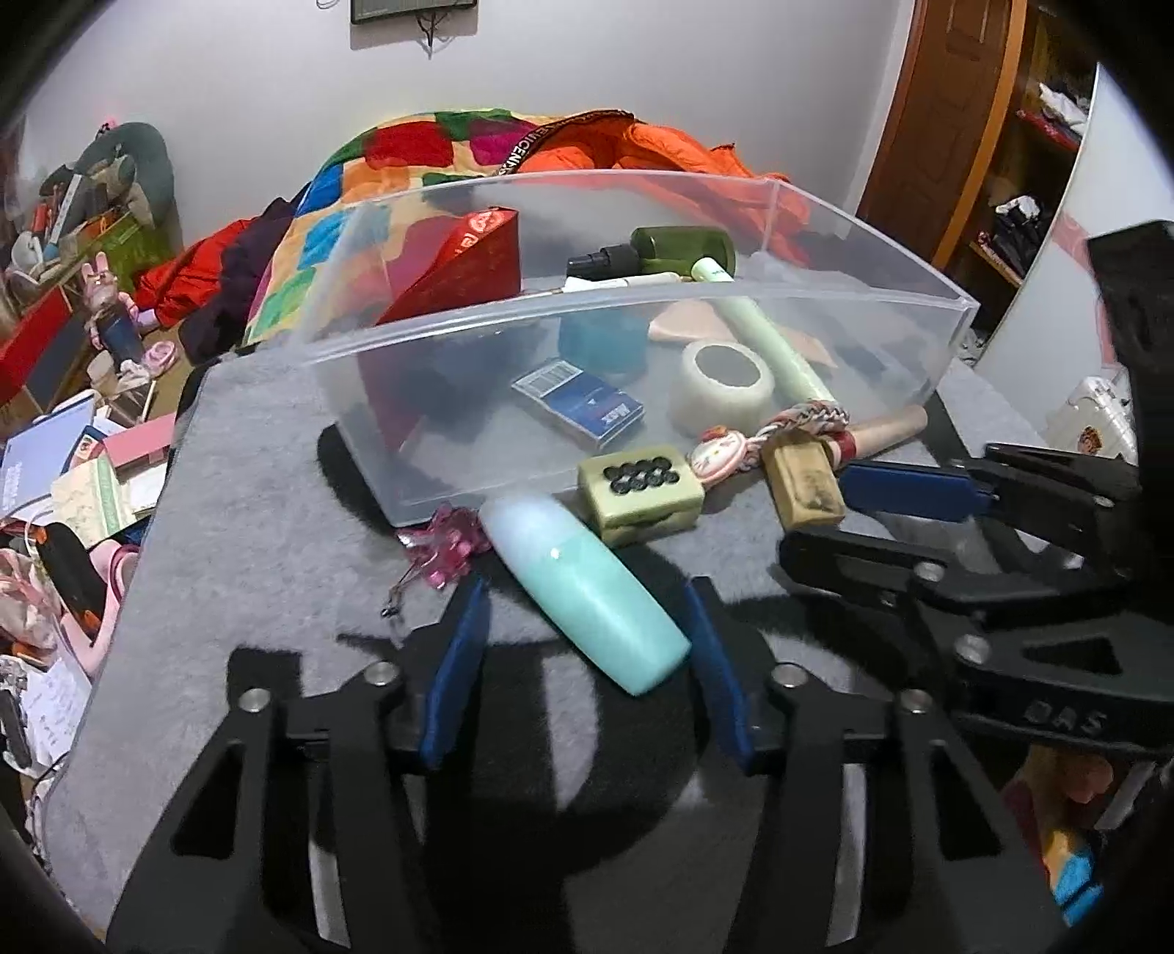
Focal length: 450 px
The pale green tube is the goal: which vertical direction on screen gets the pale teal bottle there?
Up.
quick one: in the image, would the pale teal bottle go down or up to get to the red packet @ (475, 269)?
Up.
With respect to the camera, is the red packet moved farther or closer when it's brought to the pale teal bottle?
Closer.
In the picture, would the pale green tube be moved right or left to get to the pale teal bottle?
Left.
